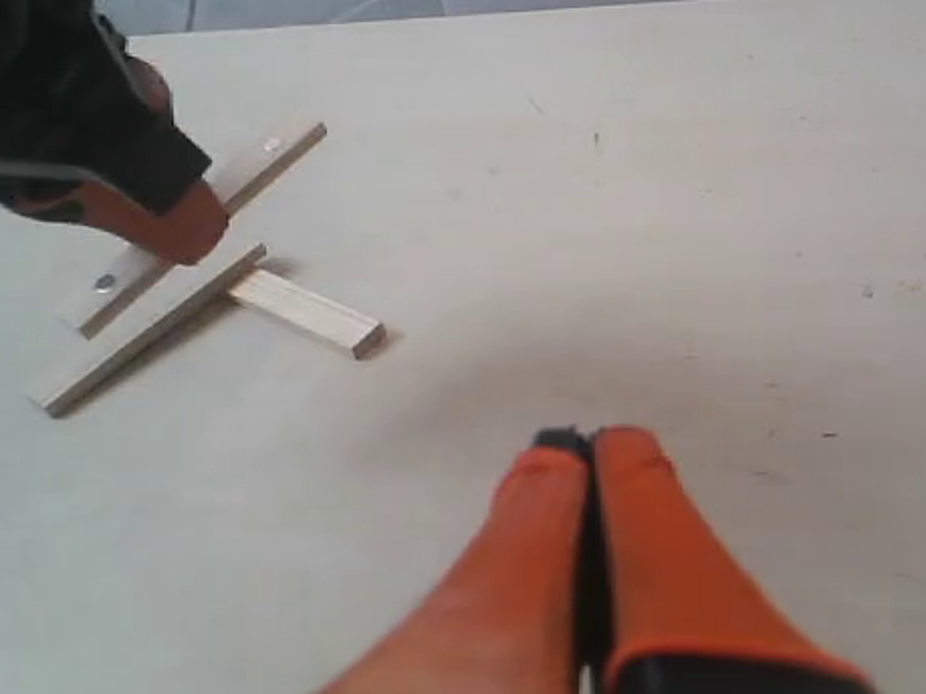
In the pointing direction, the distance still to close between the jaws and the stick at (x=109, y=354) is 27.3 centimeters.
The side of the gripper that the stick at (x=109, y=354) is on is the left.
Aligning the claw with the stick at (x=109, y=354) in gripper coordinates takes 19.9 centimeters left and 11.9 centimeters down.
